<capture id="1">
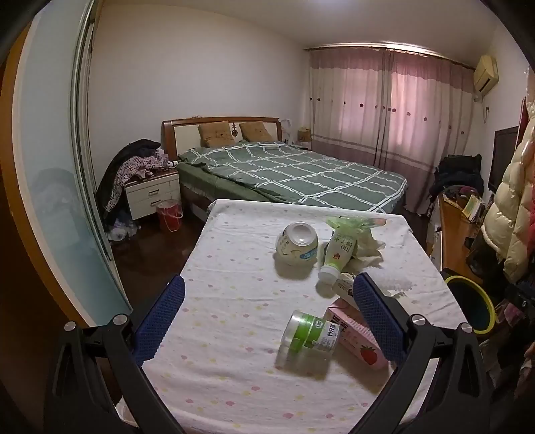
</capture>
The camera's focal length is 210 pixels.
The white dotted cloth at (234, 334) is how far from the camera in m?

~0.266 meters.

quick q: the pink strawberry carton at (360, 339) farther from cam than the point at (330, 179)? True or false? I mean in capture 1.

False.

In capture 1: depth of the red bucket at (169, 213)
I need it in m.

~1.786 meters.

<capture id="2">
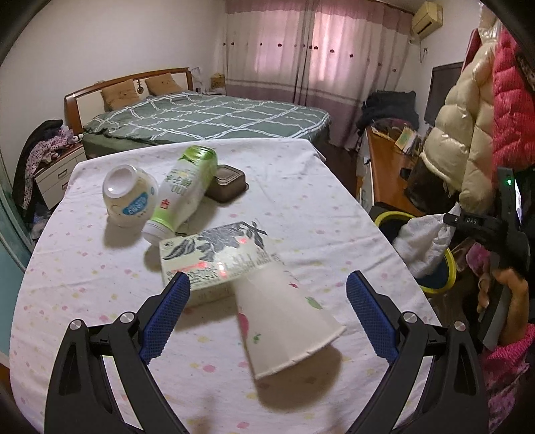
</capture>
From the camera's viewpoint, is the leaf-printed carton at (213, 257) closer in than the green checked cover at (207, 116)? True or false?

True.

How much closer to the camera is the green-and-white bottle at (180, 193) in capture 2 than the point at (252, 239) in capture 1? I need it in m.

0.259 meters.

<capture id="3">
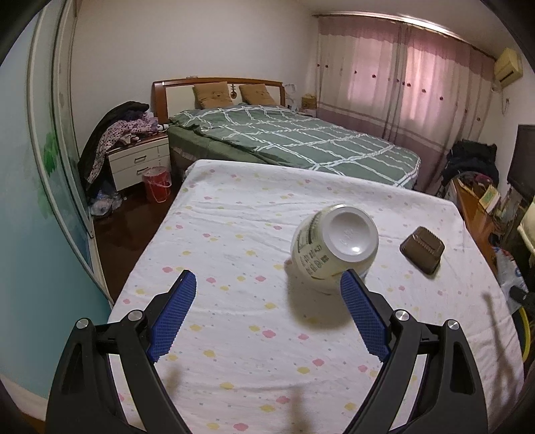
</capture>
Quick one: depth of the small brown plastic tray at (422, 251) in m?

~0.218 meters.

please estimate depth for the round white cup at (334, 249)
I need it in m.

~0.161 meters.

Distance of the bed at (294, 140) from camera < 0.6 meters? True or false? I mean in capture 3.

False.

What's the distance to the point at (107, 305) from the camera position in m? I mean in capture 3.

~0.730 meters.

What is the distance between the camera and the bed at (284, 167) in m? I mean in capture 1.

~1.922 meters.

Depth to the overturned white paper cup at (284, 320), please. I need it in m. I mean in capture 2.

~0.136 meters.

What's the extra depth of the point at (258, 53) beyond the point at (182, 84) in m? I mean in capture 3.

~0.401 meters.

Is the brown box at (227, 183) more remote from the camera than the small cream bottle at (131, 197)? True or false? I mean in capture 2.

True.

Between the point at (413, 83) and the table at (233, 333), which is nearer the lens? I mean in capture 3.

The table at (233, 333).

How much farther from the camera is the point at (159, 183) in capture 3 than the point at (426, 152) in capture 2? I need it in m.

1.029 meters.

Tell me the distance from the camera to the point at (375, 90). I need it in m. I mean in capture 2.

~2.181 meters.

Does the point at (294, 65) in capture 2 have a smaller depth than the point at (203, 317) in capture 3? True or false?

False.

